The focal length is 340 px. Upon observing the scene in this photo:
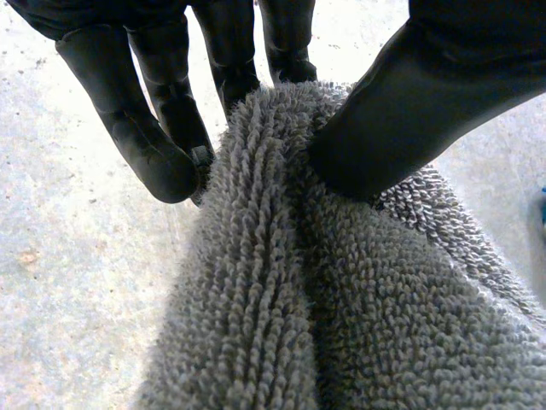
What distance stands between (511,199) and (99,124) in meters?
1.16

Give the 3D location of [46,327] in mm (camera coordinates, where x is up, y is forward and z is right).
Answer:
(-203, 563, -386)

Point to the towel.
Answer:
(341, 325)

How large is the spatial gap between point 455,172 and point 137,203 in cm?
86.2

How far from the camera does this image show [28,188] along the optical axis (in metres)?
0.59

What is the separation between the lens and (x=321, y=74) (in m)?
0.90

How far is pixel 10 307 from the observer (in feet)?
1.80

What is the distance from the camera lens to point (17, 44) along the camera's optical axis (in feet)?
2.03

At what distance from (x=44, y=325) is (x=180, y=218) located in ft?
0.96

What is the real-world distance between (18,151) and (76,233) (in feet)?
0.58

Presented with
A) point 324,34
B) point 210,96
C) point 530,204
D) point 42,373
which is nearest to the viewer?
point 42,373

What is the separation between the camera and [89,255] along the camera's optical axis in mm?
607

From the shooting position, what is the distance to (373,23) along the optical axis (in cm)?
100.4

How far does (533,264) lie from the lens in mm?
1060

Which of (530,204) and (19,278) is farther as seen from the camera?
(530,204)

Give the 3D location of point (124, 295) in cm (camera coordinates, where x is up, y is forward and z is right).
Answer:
(-16.2, 61.8, -27.8)

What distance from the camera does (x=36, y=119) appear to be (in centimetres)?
61.0

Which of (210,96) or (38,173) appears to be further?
(210,96)
